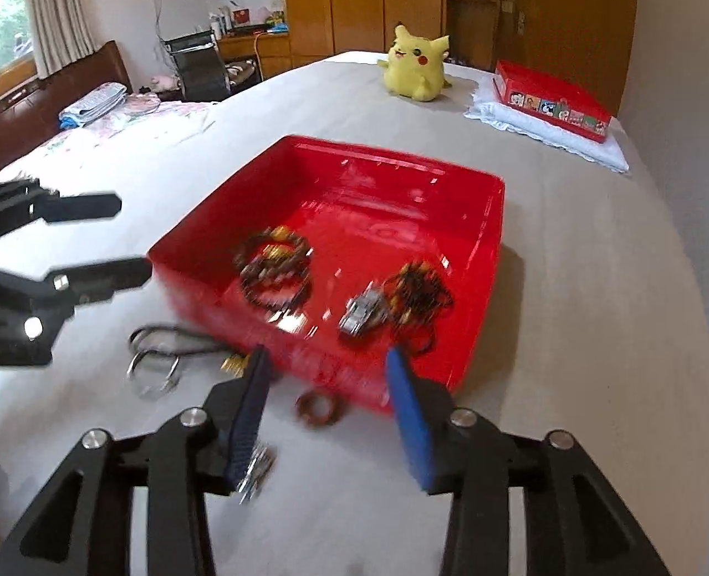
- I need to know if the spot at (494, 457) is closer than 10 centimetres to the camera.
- yep
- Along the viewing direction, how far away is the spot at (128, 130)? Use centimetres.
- approx. 147.4 centimetres
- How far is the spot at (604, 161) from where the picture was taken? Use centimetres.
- approx. 48.3 centimetres
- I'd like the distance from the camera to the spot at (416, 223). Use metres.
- approx. 0.353 metres
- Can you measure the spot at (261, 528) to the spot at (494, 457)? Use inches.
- approx. 6.8 inches
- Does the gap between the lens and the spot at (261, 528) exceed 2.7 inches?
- yep
